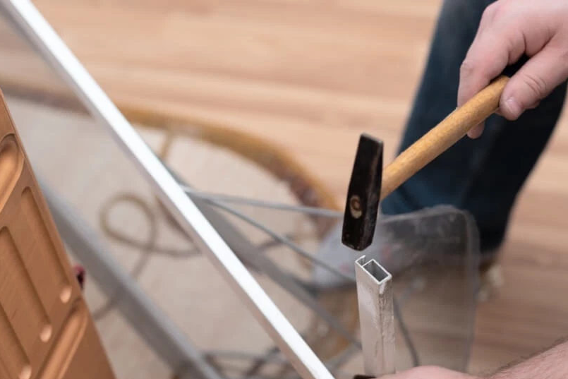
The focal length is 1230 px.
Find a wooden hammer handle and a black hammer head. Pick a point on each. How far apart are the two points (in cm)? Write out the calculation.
Wooden hammer handle: at (443, 136), depth ≈ 110.3 cm
Black hammer head: at (363, 195), depth ≈ 105.7 cm
Offset in the image plane ≈ 9.0 cm
Depth offset = 110.3 - 105.7 = 4.6 cm
Distance = sqrt(offset in the image plane^2 + depth offset^2) = sqrt(9.0^2 + 4.6^2) = 10.1 cm
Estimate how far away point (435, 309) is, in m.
1.428
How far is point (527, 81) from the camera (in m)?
1.220
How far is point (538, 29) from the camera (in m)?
1.264
